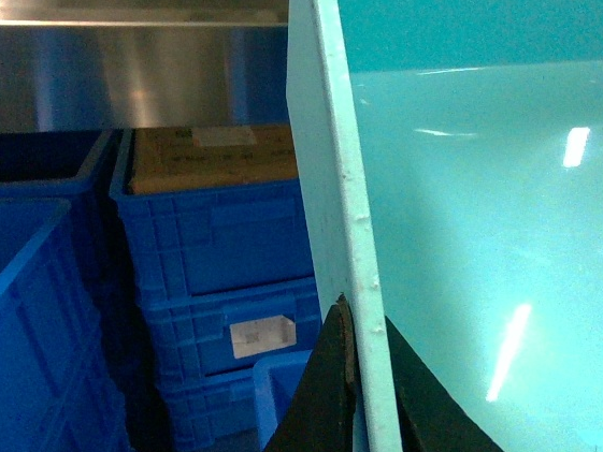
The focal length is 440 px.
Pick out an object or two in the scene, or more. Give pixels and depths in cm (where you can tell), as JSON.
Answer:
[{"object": "stainless steel panel", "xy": [124, 64]}, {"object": "brown carton", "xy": [214, 155], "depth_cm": 67.3}]

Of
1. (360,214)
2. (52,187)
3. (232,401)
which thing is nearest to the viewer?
(360,214)

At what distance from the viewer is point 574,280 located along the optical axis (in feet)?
0.57

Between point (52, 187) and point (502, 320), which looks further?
point (52, 187)

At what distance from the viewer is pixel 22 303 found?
1.418ft

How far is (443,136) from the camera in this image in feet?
0.60

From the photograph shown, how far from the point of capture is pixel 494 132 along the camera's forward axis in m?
0.19

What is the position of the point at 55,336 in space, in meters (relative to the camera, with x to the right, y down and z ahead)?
(-0.273, 0.123, 0.489)

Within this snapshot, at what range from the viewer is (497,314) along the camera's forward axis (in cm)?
16.8

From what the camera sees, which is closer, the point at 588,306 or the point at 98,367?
the point at 588,306

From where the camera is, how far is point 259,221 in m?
0.59

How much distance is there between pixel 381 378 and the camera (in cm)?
7.1

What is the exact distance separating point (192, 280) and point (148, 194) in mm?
133

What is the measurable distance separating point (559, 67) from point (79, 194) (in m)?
0.55

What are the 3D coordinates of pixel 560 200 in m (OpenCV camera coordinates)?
(0.112, -0.011, 0.184)

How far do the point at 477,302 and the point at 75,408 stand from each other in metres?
0.53

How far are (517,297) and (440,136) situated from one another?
2.88 inches

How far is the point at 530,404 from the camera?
0.525 feet
